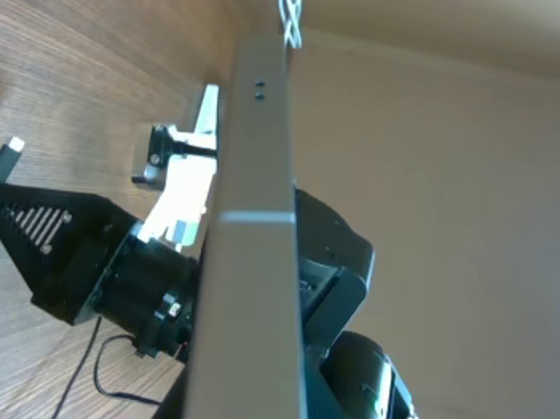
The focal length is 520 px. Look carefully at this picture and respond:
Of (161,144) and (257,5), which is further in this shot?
(257,5)

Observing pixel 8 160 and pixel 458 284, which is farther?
pixel 458 284

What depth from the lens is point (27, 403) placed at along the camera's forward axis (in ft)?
1.438

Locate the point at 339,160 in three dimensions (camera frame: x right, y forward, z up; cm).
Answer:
(11.3, 100.2, 9.6)

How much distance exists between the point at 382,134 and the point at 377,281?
278 mm

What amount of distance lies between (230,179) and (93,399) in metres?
0.553

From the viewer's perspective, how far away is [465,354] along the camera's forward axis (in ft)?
3.198

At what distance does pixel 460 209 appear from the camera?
968 millimetres

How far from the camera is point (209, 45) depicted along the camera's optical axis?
1.951 feet

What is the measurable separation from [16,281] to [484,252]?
81.7 cm

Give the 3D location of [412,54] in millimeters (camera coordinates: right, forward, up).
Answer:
(251, 980, 295)

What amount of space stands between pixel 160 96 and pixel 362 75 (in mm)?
578

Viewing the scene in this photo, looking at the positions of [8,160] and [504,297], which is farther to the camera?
[504,297]

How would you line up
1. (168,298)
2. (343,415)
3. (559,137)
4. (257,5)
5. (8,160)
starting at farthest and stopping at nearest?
(559,137)
(257,5)
(8,160)
(168,298)
(343,415)

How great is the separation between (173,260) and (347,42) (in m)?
0.808

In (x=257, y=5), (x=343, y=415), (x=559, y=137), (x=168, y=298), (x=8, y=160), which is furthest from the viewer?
(x=559, y=137)

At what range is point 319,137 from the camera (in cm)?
100.8

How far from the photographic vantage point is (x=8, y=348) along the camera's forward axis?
388mm

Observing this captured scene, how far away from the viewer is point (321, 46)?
3.303ft

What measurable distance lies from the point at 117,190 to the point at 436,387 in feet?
2.479

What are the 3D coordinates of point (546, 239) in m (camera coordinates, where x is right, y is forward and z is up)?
(0.476, 0.949, -0.053)

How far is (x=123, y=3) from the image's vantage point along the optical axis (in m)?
0.402

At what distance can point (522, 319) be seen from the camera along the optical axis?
957mm
